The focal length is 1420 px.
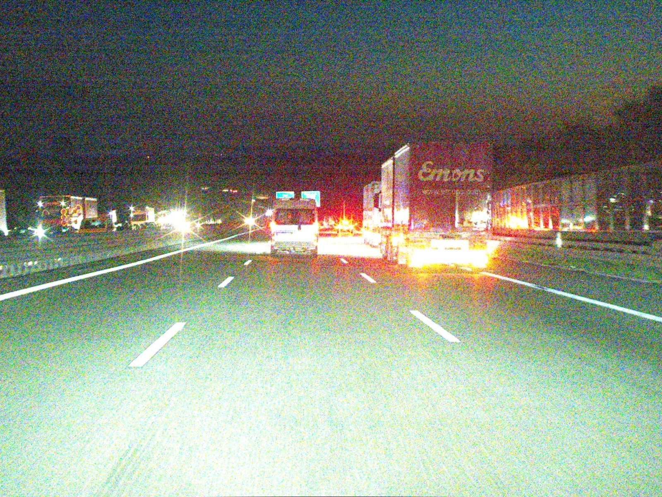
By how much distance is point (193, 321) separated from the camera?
21.6 metres

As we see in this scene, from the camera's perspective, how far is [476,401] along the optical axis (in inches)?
487

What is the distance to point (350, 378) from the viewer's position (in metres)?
14.1

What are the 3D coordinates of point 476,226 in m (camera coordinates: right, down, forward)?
(4.34, -0.64, 42.20)

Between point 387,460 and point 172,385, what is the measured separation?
441cm

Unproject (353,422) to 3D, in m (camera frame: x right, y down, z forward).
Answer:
(0.17, 1.33, 10.91)

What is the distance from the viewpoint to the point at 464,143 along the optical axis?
42.1 meters

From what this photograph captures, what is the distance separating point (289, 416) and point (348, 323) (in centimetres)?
1050

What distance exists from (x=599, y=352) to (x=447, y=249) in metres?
25.5

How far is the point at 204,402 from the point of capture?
12.1 meters

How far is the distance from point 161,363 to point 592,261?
112ft

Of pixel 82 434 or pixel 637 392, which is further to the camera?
pixel 637 392

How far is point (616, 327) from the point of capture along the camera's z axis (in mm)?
21834

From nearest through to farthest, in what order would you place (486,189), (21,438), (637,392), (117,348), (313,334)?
(21,438), (637,392), (117,348), (313,334), (486,189)

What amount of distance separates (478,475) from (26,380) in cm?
610

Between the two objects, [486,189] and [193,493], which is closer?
[193,493]

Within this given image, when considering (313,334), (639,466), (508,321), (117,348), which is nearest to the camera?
(639,466)

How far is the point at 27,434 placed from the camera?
33.8ft

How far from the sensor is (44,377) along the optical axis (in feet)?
45.3

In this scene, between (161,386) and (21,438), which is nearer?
(21,438)

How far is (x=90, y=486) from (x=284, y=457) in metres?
1.47

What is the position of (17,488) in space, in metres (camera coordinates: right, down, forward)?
(-1.80, 1.37, 8.13)

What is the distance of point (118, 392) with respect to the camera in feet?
41.4
